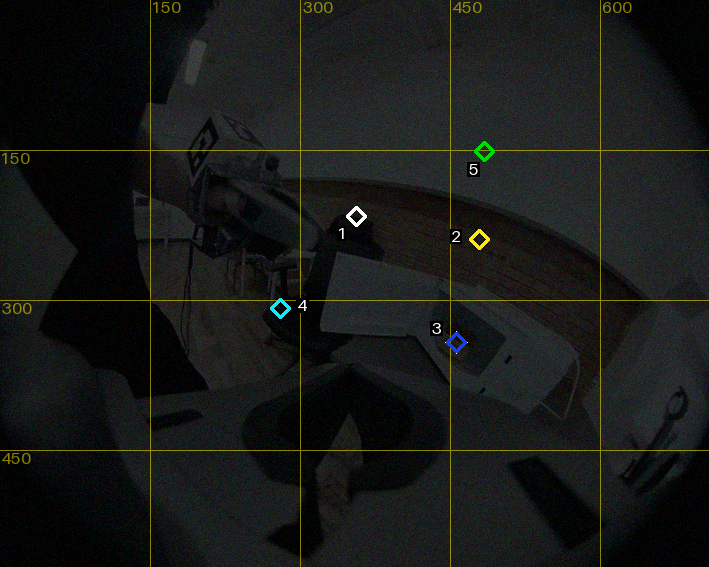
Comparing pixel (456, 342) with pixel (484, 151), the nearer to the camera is pixel (456, 342).
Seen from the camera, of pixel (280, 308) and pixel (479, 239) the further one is pixel (280, 308).
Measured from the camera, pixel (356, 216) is 126.7 cm away.
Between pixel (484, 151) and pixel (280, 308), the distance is 151.9 cm.
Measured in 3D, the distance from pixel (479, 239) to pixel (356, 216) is 88.2 cm.
